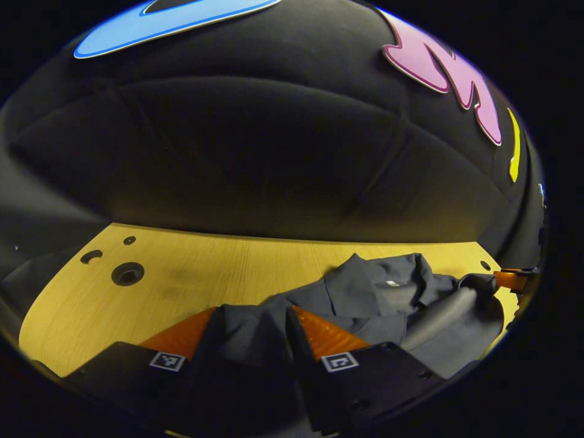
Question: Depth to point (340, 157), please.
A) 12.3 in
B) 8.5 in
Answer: B) 8.5 in

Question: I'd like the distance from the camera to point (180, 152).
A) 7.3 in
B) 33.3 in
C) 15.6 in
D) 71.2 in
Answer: A) 7.3 in

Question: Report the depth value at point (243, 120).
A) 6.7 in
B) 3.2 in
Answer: A) 6.7 in

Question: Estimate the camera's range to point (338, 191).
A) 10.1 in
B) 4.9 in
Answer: A) 10.1 in

